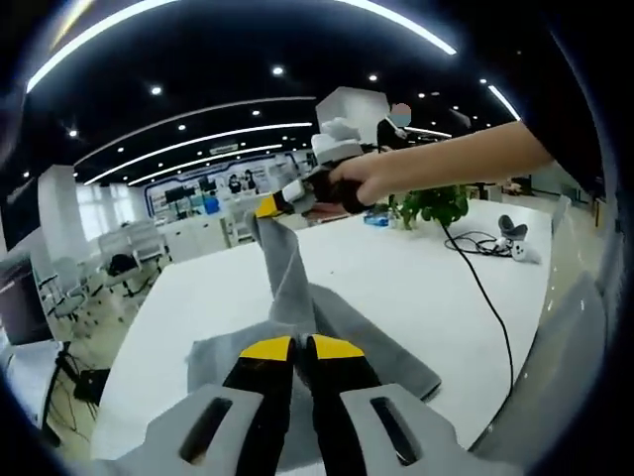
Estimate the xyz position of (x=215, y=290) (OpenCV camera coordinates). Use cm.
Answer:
(-32.5, 16.7, 65.5)

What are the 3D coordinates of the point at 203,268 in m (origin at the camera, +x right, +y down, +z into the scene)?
(-0.486, 0.123, 0.866)

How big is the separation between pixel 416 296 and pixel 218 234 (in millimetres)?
2584

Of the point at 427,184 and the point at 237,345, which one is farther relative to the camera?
the point at 237,345

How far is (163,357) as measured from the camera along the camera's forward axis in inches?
13.45

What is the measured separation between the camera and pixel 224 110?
3.531 metres

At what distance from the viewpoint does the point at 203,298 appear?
1.963ft

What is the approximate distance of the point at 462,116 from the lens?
139.9 centimetres

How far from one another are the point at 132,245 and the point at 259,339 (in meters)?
2.702

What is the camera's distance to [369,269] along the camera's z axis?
2.119 ft

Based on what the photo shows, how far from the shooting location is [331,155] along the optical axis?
0.880ft

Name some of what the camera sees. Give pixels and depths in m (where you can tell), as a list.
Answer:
- grey towel [296, 297]
- tabletop [397, 267]: 0.621 m

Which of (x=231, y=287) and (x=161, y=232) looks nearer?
(x=231, y=287)

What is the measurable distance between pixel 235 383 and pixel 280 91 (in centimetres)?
429.5

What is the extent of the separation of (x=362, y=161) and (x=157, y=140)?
5407mm

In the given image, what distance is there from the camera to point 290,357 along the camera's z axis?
0.086 m

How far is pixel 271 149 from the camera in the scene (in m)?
5.751
